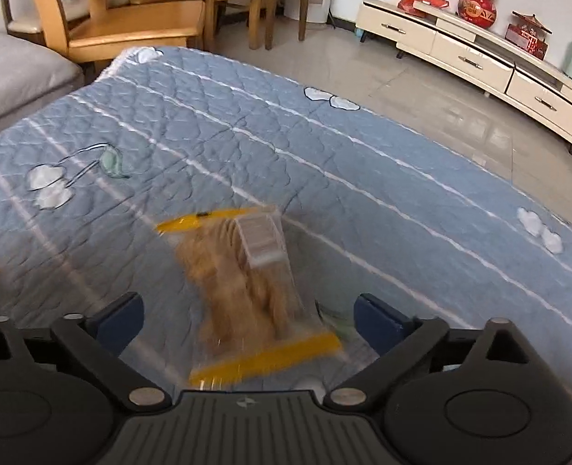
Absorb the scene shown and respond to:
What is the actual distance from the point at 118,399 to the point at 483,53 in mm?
2433

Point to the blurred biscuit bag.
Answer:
[251,286]

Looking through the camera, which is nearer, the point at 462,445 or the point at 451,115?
the point at 462,445

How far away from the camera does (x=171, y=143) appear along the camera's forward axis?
0.880 ft

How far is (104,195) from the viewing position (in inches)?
8.63

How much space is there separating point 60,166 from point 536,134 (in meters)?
2.433

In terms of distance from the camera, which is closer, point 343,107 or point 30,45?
point 343,107

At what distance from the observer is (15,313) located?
148mm

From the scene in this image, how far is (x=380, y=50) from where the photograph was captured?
2.141 meters

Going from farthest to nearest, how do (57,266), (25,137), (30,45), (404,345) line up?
(30,45), (25,137), (57,266), (404,345)

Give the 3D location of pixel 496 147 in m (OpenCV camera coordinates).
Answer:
(1.092, -0.424, 1.510)

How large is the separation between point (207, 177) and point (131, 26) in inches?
27.78

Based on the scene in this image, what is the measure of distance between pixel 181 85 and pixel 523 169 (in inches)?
66.93

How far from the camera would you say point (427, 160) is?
0.993 ft

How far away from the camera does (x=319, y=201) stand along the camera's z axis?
0.243m

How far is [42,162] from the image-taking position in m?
0.234

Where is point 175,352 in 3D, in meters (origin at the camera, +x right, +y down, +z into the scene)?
(-0.053, 0.059, 0.157)

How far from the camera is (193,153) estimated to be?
0.262 meters
